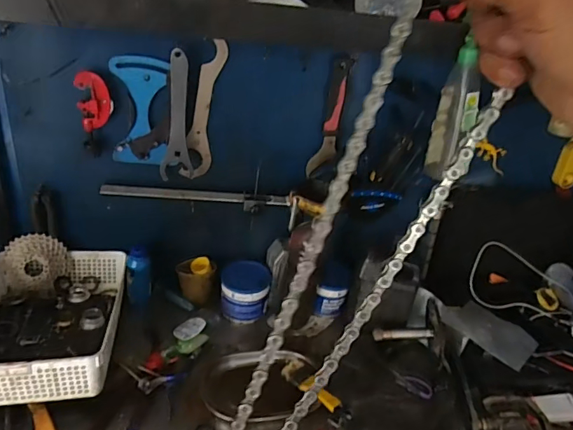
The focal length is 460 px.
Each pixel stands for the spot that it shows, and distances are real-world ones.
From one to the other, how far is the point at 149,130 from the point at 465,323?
71.3 centimetres

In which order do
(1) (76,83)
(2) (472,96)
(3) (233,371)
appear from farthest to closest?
(3) (233,371)
(1) (76,83)
(2) (472,96)

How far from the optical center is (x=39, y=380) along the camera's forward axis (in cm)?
66.8

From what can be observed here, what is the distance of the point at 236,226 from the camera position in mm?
948

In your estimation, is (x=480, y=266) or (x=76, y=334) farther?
(x=480, y=266)

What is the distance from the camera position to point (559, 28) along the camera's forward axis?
0.20 meters

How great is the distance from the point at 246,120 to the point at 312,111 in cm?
12.8

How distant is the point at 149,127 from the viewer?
836mm

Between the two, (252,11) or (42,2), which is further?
(252,11)

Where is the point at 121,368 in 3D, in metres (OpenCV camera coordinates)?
(-0.298, 0.278, 0.824)

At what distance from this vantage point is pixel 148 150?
0.85 m

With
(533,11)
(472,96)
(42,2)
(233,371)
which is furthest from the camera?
(233,371)

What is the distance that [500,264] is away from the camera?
1.06m

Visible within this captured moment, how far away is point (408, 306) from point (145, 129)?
620 millimetres

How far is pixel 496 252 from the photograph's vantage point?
3.472 ft

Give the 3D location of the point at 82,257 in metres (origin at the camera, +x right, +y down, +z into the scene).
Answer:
(-0.417, 0.088, 0.933)

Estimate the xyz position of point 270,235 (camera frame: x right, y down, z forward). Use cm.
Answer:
(-3.4, 4.5, 98.4)

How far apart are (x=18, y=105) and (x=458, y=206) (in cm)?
91.4

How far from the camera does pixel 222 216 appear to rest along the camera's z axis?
93.5cm

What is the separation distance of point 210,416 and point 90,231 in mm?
435

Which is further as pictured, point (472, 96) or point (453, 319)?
point (453, 319)

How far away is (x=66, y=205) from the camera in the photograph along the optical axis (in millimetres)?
881

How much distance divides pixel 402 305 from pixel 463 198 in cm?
29.4
